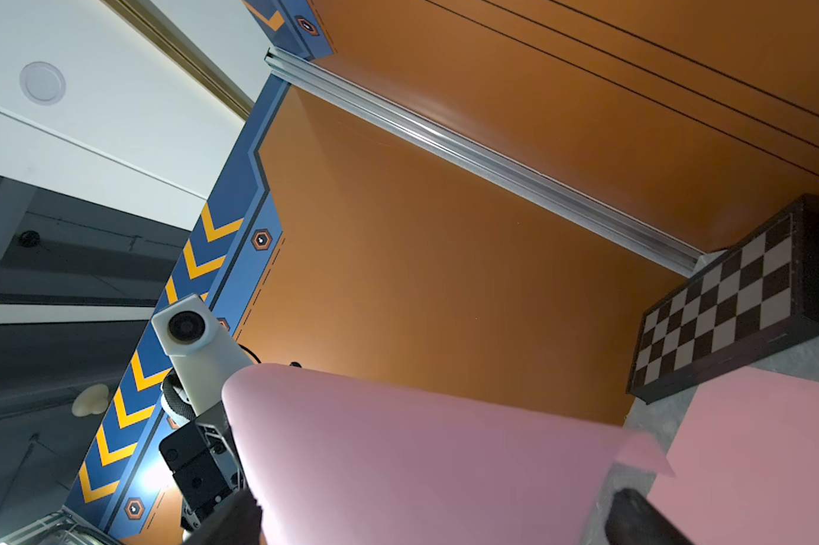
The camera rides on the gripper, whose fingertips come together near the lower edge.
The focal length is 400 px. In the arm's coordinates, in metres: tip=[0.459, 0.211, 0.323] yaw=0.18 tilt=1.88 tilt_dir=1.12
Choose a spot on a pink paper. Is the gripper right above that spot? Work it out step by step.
Pink paper: pixel (808, 493)
Where the gripper would land: below the picture
Offset right in the picture: about 0.107 m
Offset up in the picture: about 0.271 m
Picture right, in the arm's axes = (cos(yaw), sin(yaw)) = (cos(0.18), sin(0.18)) = (0.984, 0.179)
Picture up, in the arm's axes = (-sin(yaw), cos(yaw)) = (-0.179, 0.984)
Move = offset right * picture right + offset up * picture up = 0.107 * (0.984, 0.179) + 0.271 * (-0.179, 0.984) = (0.057, 0.286) m
New position = tip + move = (0.459, 0.211) + (0.057, 0.286) = (0.516, 0.497) m
Length of the move = sqrt(0.057^2 + 0.286^2) = 0.292 m
Lined up (within 0.02 m)? 0.292 >= 0.02, so no
